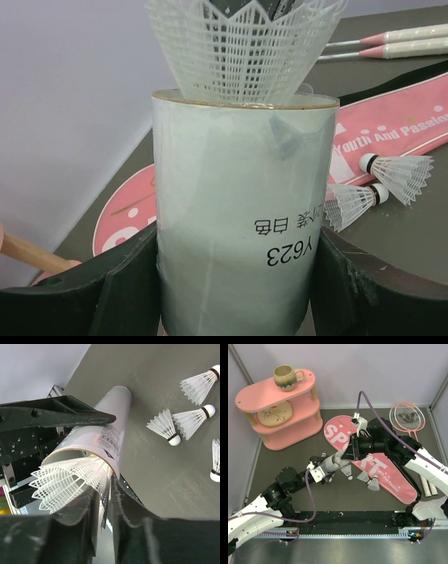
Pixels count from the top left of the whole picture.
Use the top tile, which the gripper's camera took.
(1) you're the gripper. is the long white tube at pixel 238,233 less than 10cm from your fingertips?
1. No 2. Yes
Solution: 2
